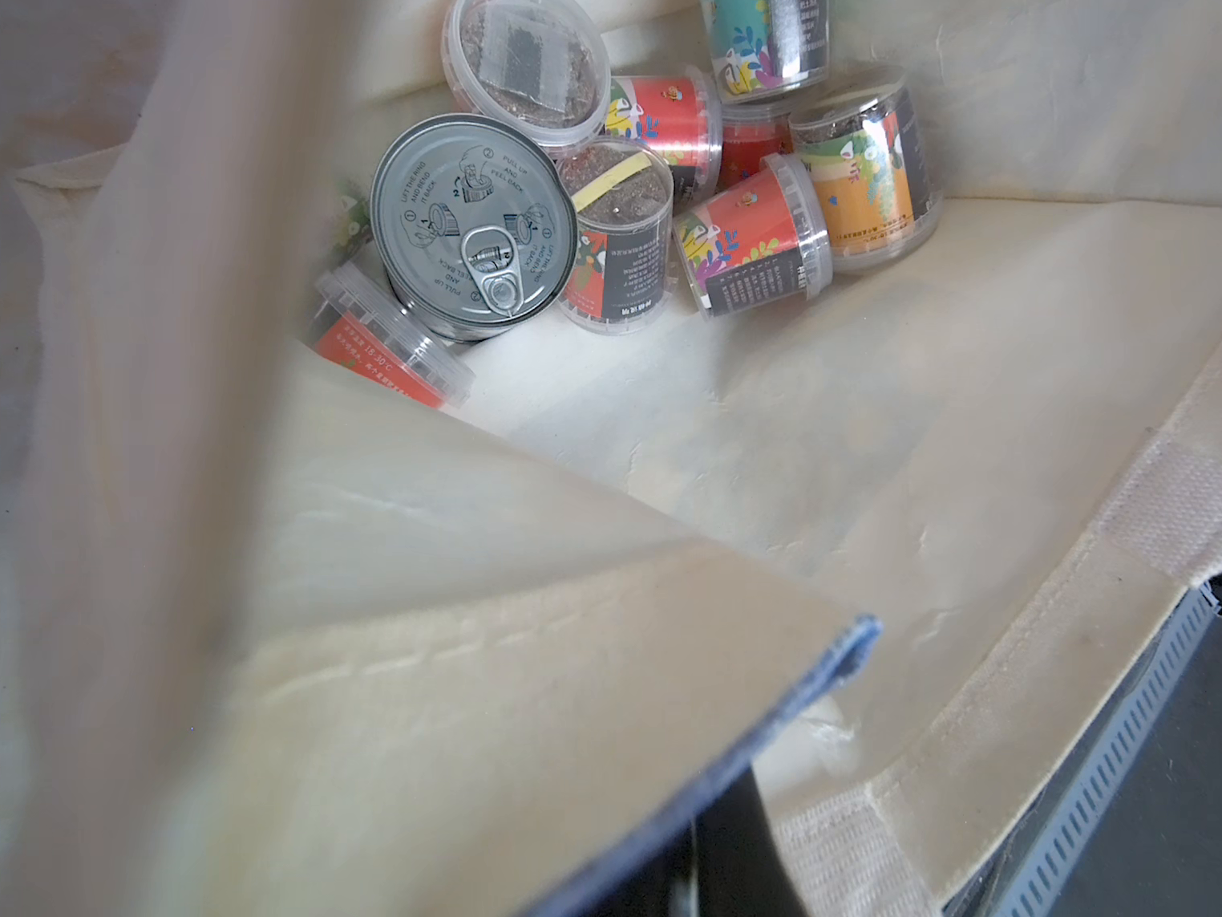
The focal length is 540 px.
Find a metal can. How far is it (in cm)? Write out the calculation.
Pixel: (472, 216)
Edges: (384, 262), (560, 182)
Size in the image = √((560 - 384)² + (262 - 182)²) = 193 px
Actual size ≈ 7.3 cm
Depth = focal length · actual size / size in the image = 540 · 7.3 / 193 = 20.4 cm
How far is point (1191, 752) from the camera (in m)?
0.443
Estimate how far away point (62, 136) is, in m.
0.223
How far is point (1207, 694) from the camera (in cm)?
45.9
